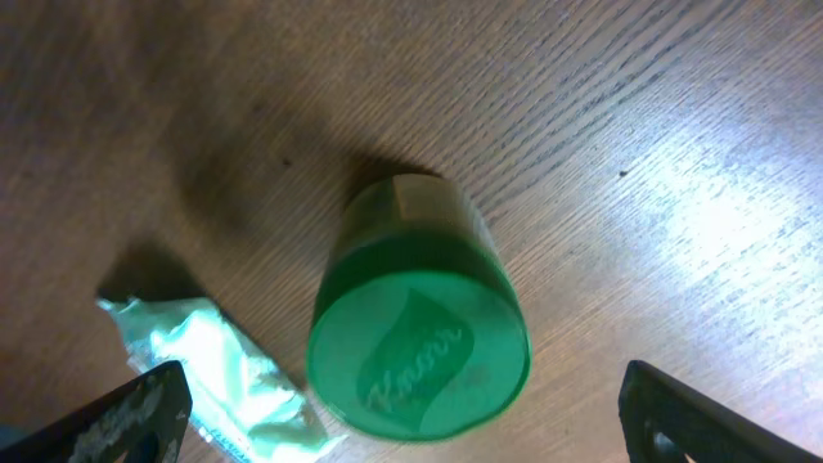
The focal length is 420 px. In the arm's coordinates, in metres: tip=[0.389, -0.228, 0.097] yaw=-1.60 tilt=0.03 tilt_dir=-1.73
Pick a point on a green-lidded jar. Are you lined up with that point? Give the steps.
Green-lidded jar: at (418, 360)
Spot straight below the gripper: (405, 322)
Error right in the picture ~ 0.003 m
Error up in the picture ~ -0.014 m
Picture right, in the arm's axes = (cos(yaw), sin(yaw)) = (cos(-1.60), sin(-1.60)) = (-0.029, -1.000)
Picture up, in the arm's axes = (-sin(yaw), cos(yaw)) = (1.000, -0.029)
Move = error right * picture right + error up * picture up = 0.003 * (-0.029, -1.000) + (-0.014) * (1.000, -0.029) = (-0.014, -0.003) m
New position = tip + move = (0.389, -0.228) + (-0.014, -0.003) = (0.375, -0.231) m
Length of the move = sqrt((-0.014)**2 + (-0.003)**2) = 0.014 m
Lined up (within 0.02 m)? 0.014 < 0.02, so yes
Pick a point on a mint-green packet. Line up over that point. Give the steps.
Mint-green packet: at (252, 418)
Spot straight below the gripper: (405, 322)
Error right in the picture ~ -0.071 m
Error up in the picture ~ -0.091 m
Picture right, in the arm's axes = (cos(yaw), sin(yaw)) = (cos(-1.60), sin(-1.60)) = (-0.029, -1.000)
Picture up, in the arm's axes = (-sin(yaw), cos(yaw)) = (1.000, -0.029)
Move = error right * picture right + error up * picture up = -0.071 * (-0.029, -1.000) + (-0.091) * (1.000, -0.029) = (-0.089, 0.074) m
New position = tip + move = (0.389, -0.228) + (-0.089, 0.074) = (0.300, -0.154) m
Length of the move = sqrt((-0.089)**2 + 0.074**2) = 0.116 m
Lined up before the move (within 0.02 m)? 0.116 >= 0.02, so no
